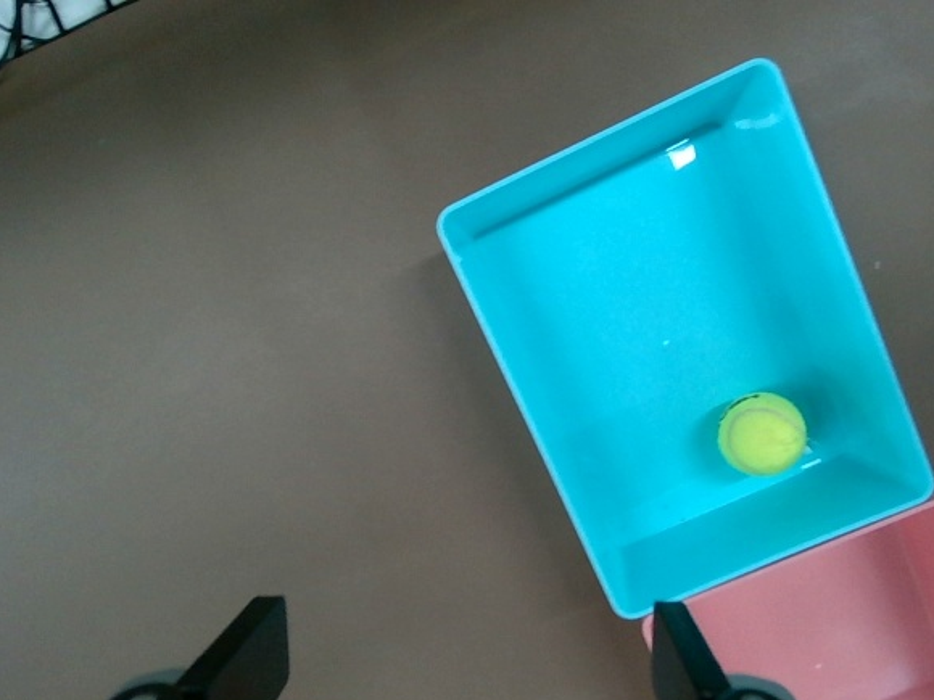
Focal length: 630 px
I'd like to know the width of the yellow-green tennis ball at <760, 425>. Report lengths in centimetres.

6.3cm.

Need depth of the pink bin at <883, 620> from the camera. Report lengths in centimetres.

54.8cm.

